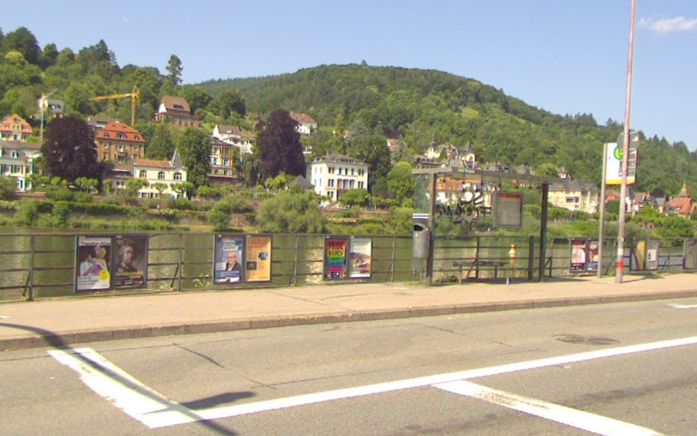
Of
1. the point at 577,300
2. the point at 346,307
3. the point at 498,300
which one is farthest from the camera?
the point at 577,300

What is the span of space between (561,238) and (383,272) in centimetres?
604

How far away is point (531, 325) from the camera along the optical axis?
10268 millimetres

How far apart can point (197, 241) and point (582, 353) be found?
7162 millimetres

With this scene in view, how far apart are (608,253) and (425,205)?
325 inches

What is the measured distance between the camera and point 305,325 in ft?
30.5

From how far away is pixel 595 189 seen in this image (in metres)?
19.4

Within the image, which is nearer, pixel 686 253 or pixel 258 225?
pixel 258 225

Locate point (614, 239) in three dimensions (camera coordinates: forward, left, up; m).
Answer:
(17.83, -6.47, -0.53)

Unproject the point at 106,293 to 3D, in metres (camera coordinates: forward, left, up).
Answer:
(10.79, 3.97, -1.19)

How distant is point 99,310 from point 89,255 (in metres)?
2.45

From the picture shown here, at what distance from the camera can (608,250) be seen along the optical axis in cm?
2078

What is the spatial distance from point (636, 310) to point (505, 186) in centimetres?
568

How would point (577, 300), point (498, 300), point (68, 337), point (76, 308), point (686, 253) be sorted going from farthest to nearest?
1. point (686, 253)
2. point (577, 300)
3. point (498, 300)
4. point (76, 308)
5. point (68, 337)

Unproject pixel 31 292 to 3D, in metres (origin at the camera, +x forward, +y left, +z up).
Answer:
(10.36, 5.05, -1.15)

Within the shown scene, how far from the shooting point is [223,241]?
13.0 metres

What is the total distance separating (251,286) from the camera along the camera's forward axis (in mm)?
12354

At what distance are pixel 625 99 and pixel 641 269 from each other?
4710mm

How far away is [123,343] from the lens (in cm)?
762

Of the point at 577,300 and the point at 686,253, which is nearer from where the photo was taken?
the point at 577,300

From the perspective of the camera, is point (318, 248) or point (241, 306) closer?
point (241, 306)

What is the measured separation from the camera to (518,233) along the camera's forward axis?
58.2 feet

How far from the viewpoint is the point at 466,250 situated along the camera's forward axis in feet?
56.9
